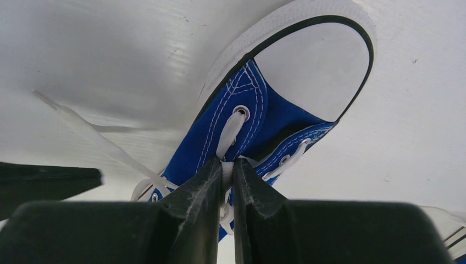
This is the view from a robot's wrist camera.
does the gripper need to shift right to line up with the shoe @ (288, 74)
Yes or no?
yes
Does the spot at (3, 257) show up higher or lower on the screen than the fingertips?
lower
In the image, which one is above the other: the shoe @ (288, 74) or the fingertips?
the shoe @ (288, 74)
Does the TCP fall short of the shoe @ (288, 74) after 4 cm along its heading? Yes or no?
no
